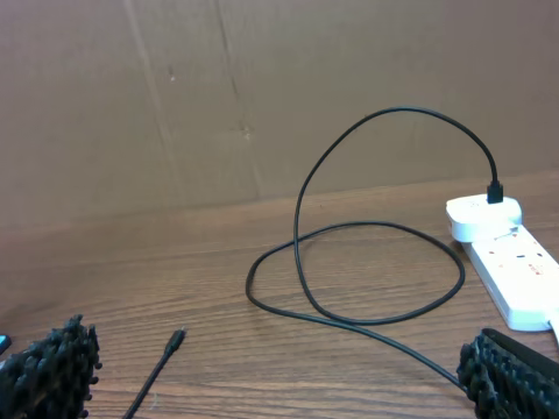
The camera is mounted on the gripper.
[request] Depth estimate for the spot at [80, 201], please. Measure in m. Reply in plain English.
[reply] In camera coordinates, the spot at [80, 201] has a depth of 0.735 m.
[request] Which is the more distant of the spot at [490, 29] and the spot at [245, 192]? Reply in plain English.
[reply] In terms of distance to the camera, between the spot at [490, 29] and the spot at [245, 192] the larger belongs to the spot at [245, 192].
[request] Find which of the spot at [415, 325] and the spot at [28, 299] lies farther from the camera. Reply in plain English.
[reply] Between the spot at [415, 325] and the spot at [28, 299], the one lying at greater depth is the spot at [28, 299].
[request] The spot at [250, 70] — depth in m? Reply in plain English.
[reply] The camera sees the spot at [250, 70] at a depth of 0.580 m.
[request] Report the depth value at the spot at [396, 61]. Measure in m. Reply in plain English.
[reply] The camera sees the spot at [396, 61] at a depth of 0.539 m.
